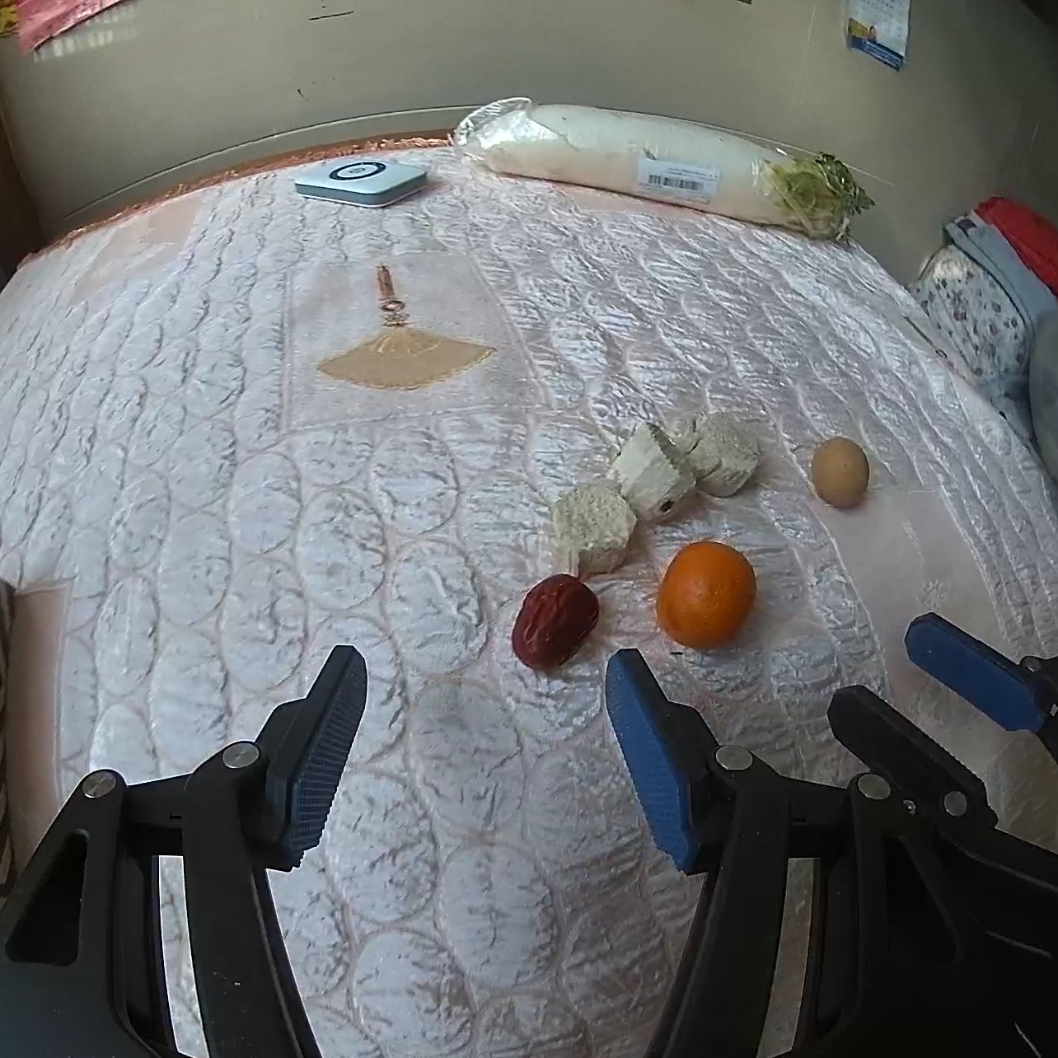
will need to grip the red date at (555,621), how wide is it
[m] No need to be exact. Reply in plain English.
Side to side, the width of the red date at (555,621) is about 0.02 m.
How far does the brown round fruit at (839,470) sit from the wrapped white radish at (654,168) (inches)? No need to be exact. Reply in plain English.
The vector from the wrapped white radish at (654,168) to the brown round fruit at (839,470) has a length of 10 in.
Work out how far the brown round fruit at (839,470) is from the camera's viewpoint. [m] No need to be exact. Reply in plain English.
Along the camera's viewing axis, the brown round fruit at (839,470) is 0.16 m out.
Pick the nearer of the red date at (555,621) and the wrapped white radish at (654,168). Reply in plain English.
In this photo, of the red date at (555,621) and the wrapped white radish at (654,168), the one closer to the camera is the red date.
